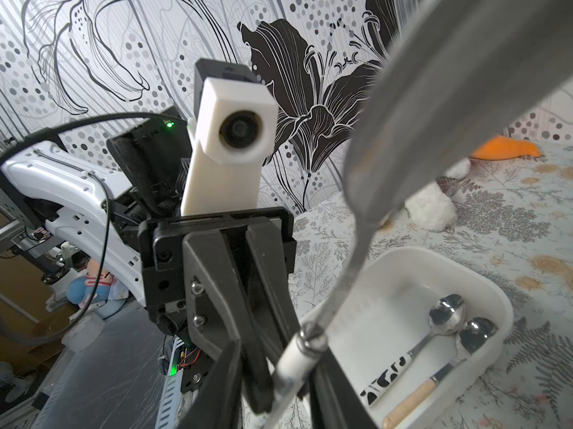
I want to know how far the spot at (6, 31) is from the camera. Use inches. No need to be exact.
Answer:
Roughly 18 in from the viewpoint.
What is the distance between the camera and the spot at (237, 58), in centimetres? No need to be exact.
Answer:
Roughly 59 cm from the viewpoint.
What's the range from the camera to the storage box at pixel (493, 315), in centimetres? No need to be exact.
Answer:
28 cm or so.
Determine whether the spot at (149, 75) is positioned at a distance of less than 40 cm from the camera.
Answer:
no
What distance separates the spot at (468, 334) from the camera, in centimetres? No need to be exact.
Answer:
Approximately 29 cm.
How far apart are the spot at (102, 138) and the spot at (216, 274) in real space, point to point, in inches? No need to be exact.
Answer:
approx 26 in
